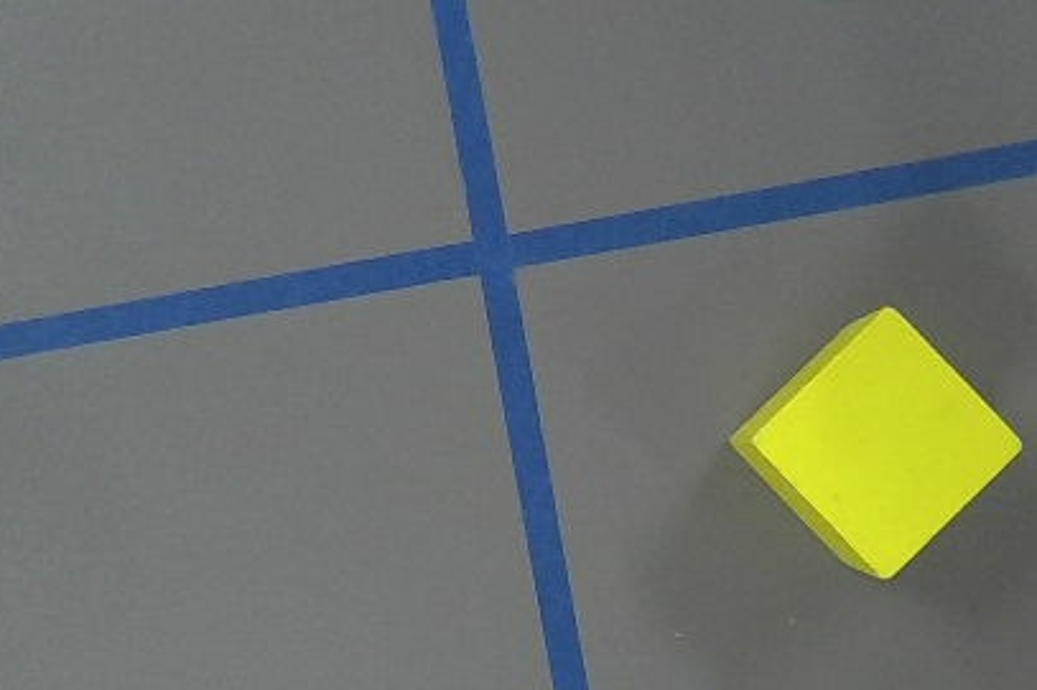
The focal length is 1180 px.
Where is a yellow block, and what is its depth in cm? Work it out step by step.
Pixel: (875, 441)
Opposite edges: (805, 368), (950, 519)
Span in the image = √((950 − 805)² + (519 − 368)²) = 209 px
Real span ≈ 5.2 cm
Depth = focal length × real span ÷ span in the image = 1180 × 5.2 ÷ 209 = 29.4 cm
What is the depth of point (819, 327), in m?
0.343
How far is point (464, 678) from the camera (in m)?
0.343
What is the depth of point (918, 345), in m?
0.294
